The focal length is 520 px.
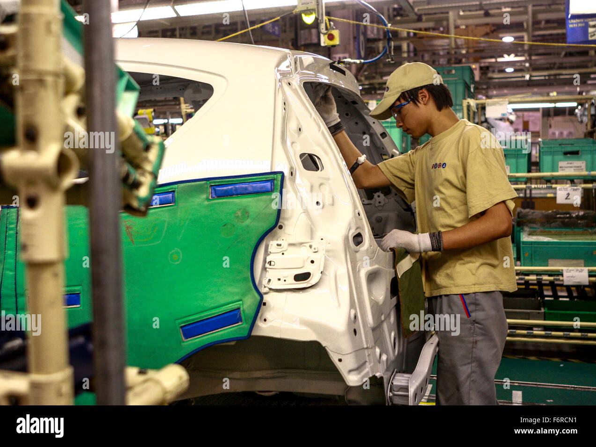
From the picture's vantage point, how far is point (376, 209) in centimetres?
343

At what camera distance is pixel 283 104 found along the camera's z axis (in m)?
2.18

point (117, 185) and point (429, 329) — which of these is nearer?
point (117, 185)

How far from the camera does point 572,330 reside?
5088mm

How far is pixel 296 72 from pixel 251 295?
1.05 m

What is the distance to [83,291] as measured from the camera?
1947 mm

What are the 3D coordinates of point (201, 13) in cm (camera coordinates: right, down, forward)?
(-107, -232, 570)

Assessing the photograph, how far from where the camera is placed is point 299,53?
8.05ft

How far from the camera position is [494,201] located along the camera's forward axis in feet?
7.88

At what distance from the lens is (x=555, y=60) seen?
1036cm

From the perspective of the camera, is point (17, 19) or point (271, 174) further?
point (271, 174)

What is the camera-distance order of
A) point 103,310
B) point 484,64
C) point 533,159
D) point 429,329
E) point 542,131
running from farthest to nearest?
point 542,131 → point 533,159 → point 484,64 → point 429,329 → point 103,310

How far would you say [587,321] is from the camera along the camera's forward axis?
5.09 m

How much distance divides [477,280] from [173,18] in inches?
237

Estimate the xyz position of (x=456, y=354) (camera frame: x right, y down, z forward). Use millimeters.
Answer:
(779, 640, 2529)

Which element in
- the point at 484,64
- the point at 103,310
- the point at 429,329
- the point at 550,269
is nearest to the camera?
the point at 103,310

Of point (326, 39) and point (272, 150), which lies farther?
point (326, 39)

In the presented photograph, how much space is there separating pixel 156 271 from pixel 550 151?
4.87m

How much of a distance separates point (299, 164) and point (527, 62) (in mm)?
11437

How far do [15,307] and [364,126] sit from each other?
2.27 metres

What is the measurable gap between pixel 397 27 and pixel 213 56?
7648 millimetres

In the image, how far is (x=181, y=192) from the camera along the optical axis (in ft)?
6.64

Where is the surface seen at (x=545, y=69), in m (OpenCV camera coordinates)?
(6.27, -3.90, 13.10)
